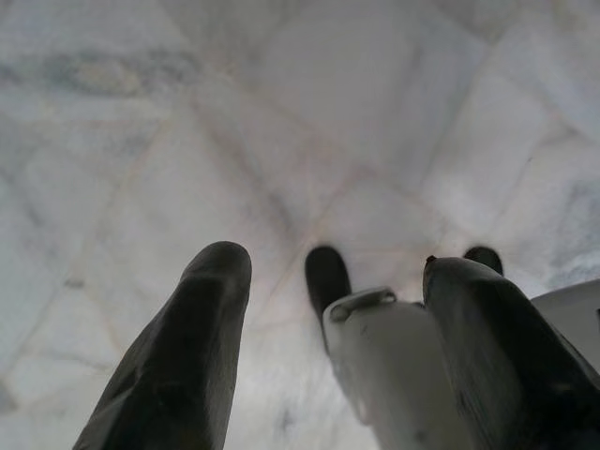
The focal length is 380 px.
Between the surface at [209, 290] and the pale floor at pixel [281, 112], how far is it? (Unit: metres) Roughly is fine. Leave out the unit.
0.60
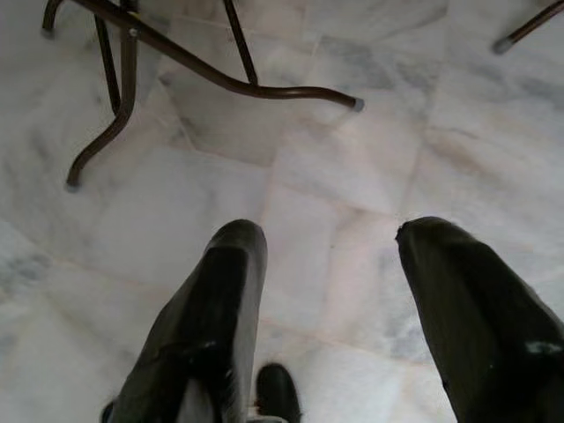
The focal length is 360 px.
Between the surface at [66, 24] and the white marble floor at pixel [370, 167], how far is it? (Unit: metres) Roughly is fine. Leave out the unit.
0.84
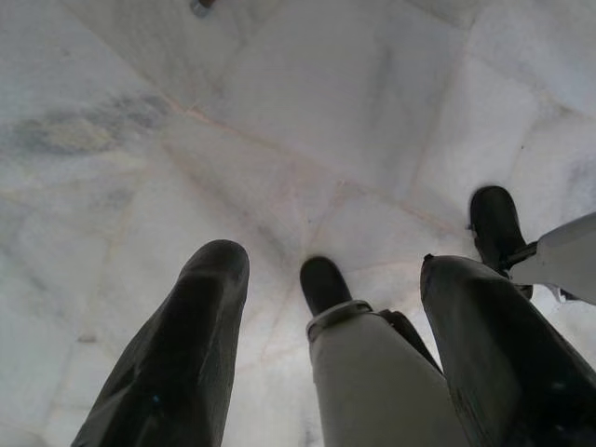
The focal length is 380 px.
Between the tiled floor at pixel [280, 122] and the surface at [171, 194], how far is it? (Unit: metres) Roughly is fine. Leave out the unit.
0.22
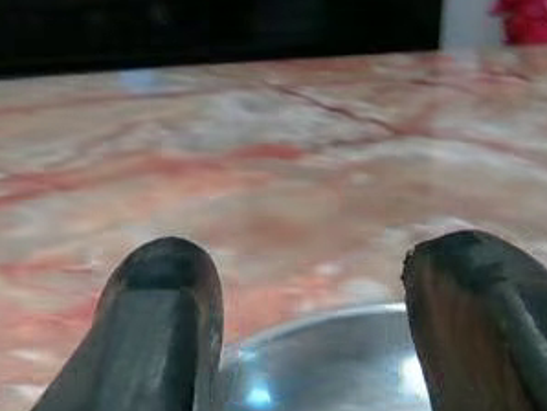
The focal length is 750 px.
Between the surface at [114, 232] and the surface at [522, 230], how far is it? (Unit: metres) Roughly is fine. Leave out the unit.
0.25
